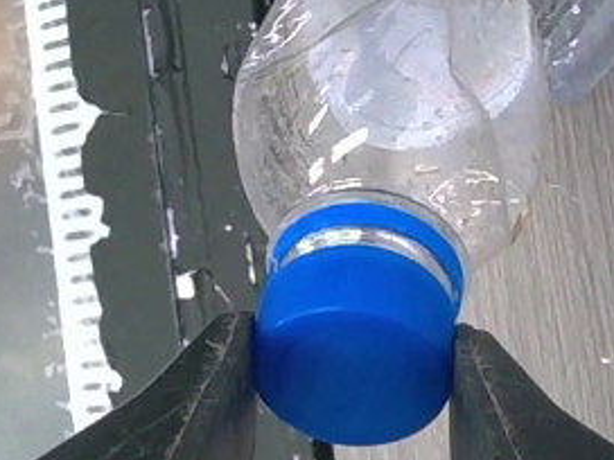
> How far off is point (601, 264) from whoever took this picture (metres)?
0.410 metres.
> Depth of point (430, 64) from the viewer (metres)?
0.163 metres.
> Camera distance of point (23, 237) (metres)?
0.516 metres.
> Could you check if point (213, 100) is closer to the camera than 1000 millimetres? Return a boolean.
True
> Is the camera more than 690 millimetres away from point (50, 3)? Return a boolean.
False
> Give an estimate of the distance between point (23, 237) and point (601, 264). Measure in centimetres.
29.2 centimetres.
